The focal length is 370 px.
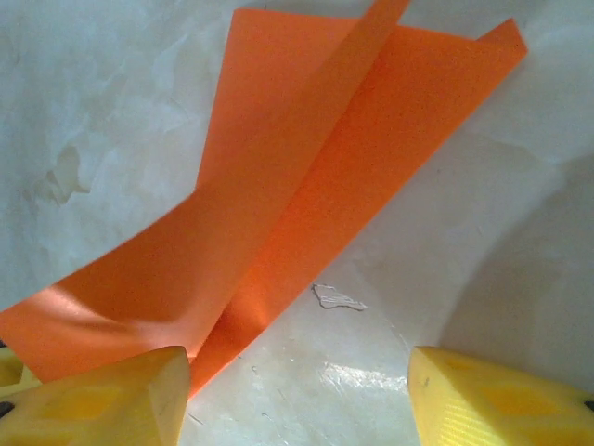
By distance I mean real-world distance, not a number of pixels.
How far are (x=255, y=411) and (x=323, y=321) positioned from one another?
1.95 inches

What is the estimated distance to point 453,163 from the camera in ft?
0.277

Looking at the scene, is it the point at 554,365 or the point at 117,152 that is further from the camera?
the point at 117,152

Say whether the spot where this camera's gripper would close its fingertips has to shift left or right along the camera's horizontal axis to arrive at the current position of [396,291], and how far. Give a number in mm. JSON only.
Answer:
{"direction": "right", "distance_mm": 26}

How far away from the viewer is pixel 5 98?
218 mm

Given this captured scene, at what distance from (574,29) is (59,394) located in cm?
12.0

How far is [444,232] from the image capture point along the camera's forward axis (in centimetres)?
8.8

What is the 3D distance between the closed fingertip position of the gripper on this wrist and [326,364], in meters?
0.022

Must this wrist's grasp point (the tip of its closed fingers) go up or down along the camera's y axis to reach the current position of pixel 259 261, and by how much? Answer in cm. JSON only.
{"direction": "up", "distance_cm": 2.5}

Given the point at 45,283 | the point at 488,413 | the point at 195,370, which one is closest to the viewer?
the point at 488,413

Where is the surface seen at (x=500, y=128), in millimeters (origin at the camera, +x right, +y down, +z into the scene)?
(44, -21, 78)

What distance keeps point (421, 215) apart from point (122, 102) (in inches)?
5.20

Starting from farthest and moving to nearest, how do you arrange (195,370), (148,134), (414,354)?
(148,134), (195,370), (414,354)

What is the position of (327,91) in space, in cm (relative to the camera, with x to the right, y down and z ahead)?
(0.8, -3.4, 9.2)

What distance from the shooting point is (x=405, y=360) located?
0.097 m

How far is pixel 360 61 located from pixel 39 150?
196mm

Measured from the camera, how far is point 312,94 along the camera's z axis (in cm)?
9.3

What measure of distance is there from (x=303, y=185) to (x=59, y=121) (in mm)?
155

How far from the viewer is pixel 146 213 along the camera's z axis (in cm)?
15.4

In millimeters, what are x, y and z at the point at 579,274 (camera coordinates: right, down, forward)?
(58, 10, 74)

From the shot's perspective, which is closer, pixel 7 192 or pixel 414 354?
pixel 414 354

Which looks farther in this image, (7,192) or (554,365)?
(7,192)

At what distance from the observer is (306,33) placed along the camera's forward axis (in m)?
0.098

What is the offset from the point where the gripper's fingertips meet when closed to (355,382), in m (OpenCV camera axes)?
(0.016, 0.010, 0.014)

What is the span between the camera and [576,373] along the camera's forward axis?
76mm

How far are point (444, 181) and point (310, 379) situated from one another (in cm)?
7.3

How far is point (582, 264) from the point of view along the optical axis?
0.241 feet
